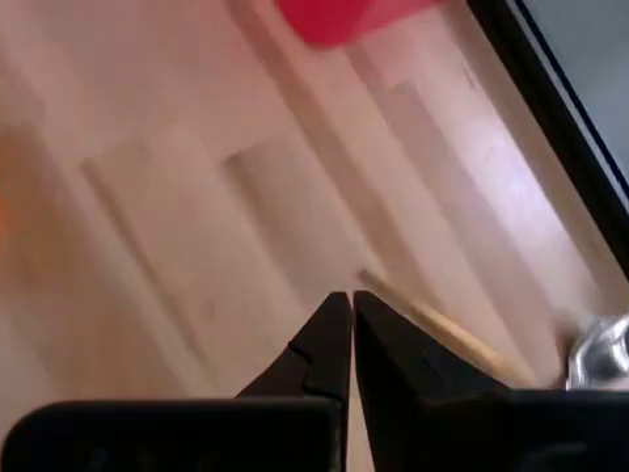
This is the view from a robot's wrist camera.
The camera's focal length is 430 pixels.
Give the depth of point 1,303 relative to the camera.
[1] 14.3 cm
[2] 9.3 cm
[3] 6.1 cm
[1]
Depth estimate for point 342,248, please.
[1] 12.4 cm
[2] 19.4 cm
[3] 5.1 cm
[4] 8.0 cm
[2]
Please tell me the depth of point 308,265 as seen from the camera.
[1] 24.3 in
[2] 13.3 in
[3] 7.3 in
[3]
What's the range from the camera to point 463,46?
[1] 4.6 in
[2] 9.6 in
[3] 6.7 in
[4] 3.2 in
[2]
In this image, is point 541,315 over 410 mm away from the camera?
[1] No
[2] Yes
[1]
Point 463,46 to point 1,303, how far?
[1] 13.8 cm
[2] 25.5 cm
[2]
